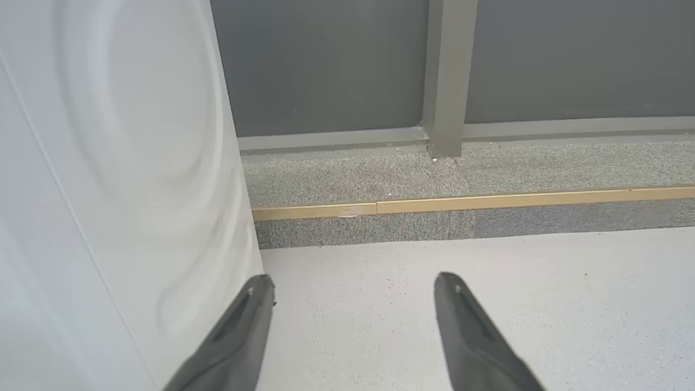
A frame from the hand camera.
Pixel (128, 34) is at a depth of 36.6 centimeters.
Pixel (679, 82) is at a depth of 120.0 centimeters.
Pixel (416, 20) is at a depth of 112.7 centimeters.
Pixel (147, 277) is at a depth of 35.0 centimeters.
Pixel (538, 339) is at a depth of 70.0 centimeters.
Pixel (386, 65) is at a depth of 116.9 centimeters.
